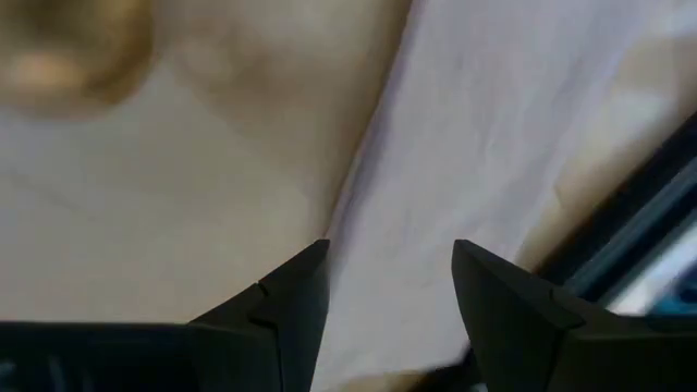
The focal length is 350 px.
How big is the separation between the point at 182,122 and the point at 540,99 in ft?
0.479

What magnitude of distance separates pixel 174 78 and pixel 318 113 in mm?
46

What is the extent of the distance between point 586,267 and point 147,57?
9.74 inches

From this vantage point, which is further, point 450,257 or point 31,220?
point 450,257

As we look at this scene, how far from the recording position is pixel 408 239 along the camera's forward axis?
0.159 metres

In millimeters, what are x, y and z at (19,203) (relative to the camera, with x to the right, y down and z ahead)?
(-94, 1, 99)

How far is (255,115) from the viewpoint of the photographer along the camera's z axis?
11.5cm

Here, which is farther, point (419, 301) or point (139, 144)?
point (419, 301)

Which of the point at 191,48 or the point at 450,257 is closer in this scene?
the point at 191,48

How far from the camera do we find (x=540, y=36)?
0.462 ft

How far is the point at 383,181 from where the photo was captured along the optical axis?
0.476 feet

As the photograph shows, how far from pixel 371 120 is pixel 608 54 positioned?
0.124m

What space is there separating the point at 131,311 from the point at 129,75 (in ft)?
0.266

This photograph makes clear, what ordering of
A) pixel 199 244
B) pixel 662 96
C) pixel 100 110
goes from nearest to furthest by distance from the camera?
1. pixel 100 110
2. pixel 199 244
3. pixel 662 96

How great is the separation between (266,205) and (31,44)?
75 millimetres

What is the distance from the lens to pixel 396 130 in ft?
0.453

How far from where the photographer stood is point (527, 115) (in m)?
0.156

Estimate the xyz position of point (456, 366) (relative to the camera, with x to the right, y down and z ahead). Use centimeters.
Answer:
(6.5, 10.3, 21.7)

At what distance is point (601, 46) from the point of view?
0.159 m

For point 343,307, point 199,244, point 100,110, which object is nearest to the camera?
point 100,110

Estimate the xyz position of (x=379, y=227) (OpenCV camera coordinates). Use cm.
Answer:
(1.2, 1.2, 15.3)

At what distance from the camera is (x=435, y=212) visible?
0.520ft

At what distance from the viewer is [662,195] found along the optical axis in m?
0.216
